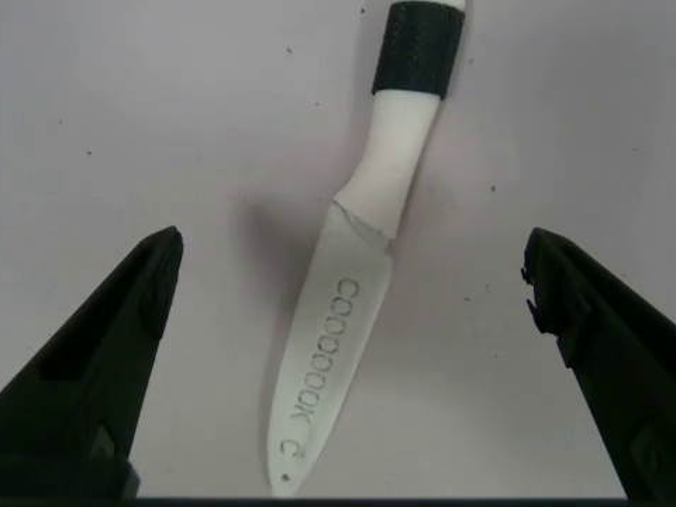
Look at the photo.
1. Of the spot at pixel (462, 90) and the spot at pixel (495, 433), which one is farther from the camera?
the spot at pixel (495, 433)
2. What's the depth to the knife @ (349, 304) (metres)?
roughly 0.145 metres
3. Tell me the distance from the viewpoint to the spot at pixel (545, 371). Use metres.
roughly 0.152 metres
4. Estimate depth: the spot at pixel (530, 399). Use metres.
roughly 0.154 metres
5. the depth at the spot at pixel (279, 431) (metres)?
roughly 0.155 metres
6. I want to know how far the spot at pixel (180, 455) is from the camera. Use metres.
roughly 0.160 metres
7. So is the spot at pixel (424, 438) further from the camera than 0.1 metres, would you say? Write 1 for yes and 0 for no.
1
